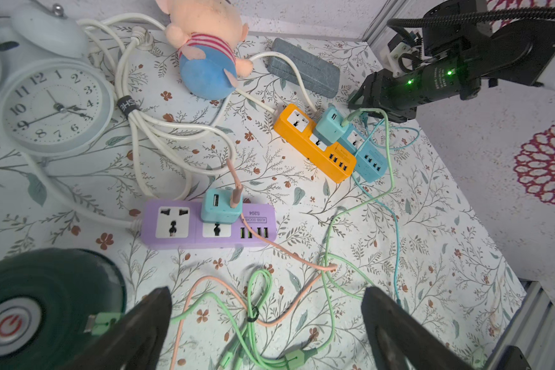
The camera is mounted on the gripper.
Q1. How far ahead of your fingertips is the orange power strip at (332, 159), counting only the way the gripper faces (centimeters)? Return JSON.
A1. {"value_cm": 27.7}

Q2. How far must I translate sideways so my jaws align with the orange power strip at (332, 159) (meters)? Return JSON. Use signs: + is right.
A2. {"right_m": 0.103}

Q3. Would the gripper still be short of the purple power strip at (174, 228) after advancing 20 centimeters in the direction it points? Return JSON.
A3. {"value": false}

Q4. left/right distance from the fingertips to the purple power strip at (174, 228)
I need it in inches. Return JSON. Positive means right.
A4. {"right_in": -4.3}

